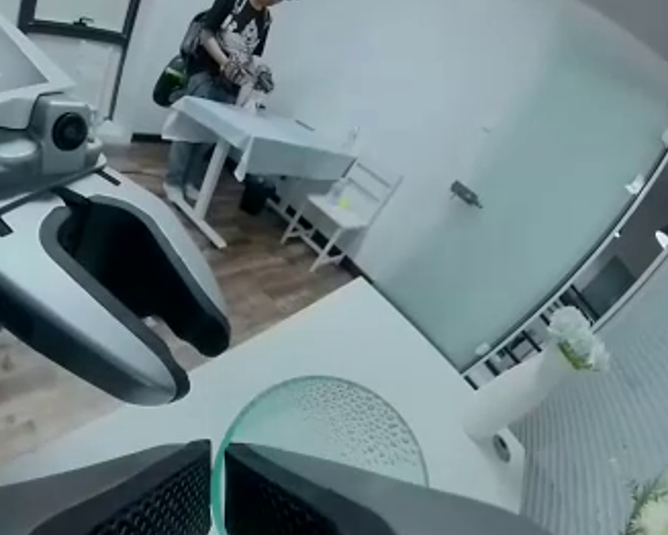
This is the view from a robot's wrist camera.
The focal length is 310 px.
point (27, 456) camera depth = 16.2 cm
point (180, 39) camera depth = 211.1 cm
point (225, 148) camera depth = 162.8 cm
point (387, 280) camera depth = 245.1 cm
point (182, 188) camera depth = 202.5 cm
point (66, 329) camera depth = 7.3 cm
